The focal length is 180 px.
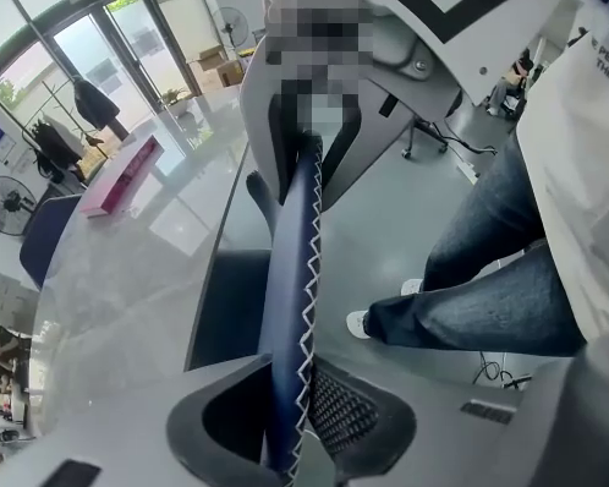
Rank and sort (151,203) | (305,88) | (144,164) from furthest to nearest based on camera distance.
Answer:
(144,164)
(151,203)
(305,88)

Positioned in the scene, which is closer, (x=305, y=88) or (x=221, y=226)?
(x=305, y=88)

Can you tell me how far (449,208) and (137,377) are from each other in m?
1.661

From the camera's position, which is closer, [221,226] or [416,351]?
[221,226]

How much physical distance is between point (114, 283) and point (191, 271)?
0.554 ft

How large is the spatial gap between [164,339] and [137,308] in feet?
0.233

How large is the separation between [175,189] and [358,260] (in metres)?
0.973

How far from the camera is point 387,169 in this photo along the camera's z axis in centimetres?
135.7

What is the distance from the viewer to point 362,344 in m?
0.857

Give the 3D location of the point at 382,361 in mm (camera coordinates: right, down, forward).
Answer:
(406, 585, 802)

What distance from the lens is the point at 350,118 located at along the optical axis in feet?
0.359

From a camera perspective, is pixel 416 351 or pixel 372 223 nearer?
pixel 416 351

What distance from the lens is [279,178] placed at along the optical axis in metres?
0.132

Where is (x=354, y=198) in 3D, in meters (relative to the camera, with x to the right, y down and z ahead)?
(0.340, -0.307, 1.255)

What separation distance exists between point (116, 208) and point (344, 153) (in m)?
0.485

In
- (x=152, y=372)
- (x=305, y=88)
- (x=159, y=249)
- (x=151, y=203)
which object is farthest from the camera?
(x=151, y=203)

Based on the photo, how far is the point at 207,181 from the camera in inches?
11.16

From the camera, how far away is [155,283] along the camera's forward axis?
201mm

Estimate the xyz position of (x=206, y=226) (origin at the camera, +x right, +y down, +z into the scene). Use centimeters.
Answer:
(-13.6, -2.5, 23.5)

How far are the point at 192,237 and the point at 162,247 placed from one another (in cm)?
5.7

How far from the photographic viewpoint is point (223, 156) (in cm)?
31.5

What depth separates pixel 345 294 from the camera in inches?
38.84

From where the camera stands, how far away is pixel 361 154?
11.3cm
